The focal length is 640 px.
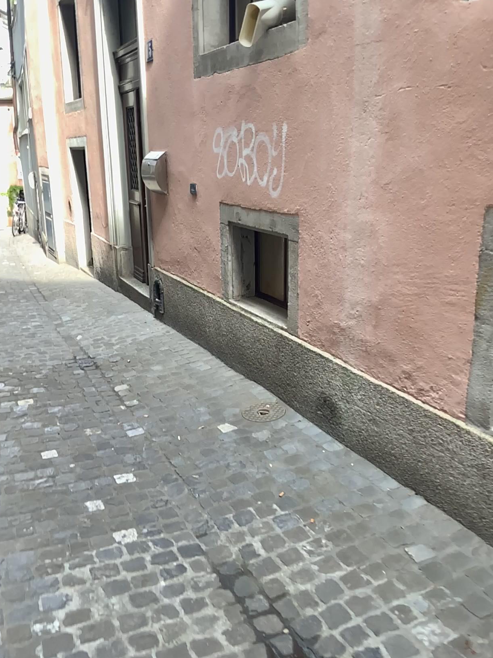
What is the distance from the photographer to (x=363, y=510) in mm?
2591

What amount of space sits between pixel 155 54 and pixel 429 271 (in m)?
3.39

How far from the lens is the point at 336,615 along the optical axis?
2057 millimetres

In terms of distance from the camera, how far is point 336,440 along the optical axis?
10.5 ft

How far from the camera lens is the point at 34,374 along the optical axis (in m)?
4.50

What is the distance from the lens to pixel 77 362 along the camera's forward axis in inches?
188

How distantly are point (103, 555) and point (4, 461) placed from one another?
1.02 m

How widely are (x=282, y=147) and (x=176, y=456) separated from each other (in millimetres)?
1697

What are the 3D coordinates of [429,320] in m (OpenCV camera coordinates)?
(0.72, -0.03, 2.51)

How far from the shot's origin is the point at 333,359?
3192 millimetres

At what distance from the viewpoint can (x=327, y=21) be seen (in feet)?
9.39

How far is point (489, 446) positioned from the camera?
2.28 m

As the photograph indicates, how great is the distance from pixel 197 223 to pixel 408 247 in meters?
2.31

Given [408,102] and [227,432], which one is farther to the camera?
[227,432]

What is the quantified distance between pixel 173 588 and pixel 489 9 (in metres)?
2.18

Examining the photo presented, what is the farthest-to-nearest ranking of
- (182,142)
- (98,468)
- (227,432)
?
(182,142)
(227,432)
(98,468)

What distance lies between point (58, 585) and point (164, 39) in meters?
4.01

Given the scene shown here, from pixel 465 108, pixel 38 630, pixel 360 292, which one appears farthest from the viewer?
pixel 360 292

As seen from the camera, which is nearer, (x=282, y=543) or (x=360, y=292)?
(x=282, y=543)

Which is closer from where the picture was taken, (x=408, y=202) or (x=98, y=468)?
(x=408, y=202)

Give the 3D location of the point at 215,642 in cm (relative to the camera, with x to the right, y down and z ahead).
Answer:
(-9, 96, 197)

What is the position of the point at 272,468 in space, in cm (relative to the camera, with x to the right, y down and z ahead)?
(12, 65, 300)

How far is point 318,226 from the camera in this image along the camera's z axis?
3.17 metres
